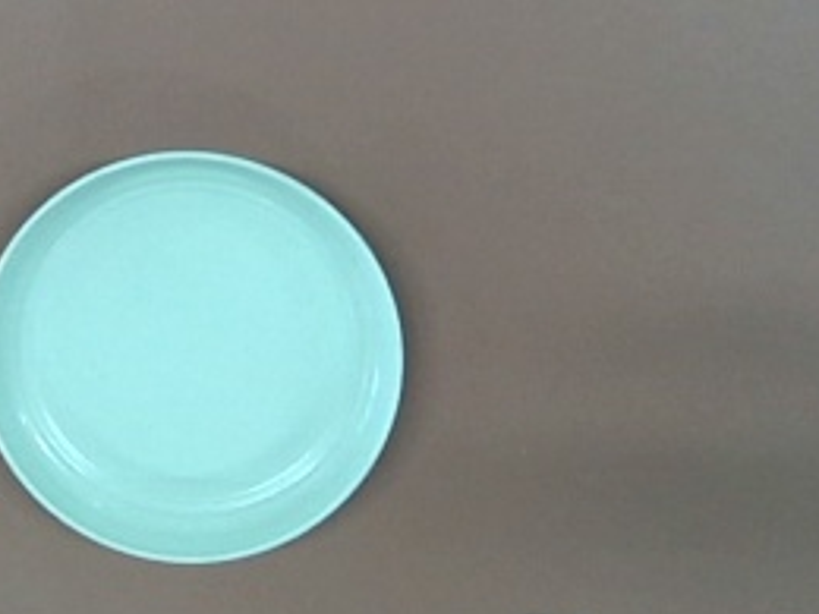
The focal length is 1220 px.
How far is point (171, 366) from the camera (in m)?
0.59
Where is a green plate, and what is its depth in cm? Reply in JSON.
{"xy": [193, 354], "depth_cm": 58.5}
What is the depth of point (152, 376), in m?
0.59
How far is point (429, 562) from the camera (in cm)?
60.1
